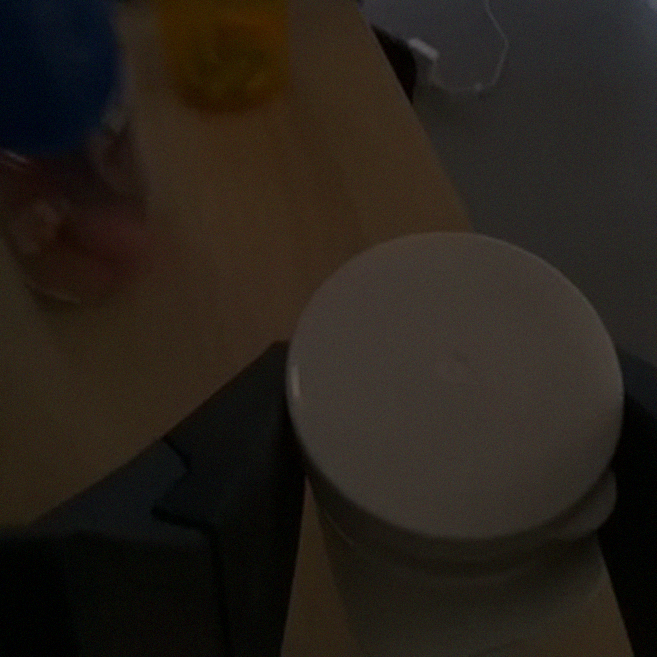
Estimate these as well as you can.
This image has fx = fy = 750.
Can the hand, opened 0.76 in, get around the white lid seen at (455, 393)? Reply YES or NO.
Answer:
NO
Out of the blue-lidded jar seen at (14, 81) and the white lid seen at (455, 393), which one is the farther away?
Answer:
the blue-lidded jar
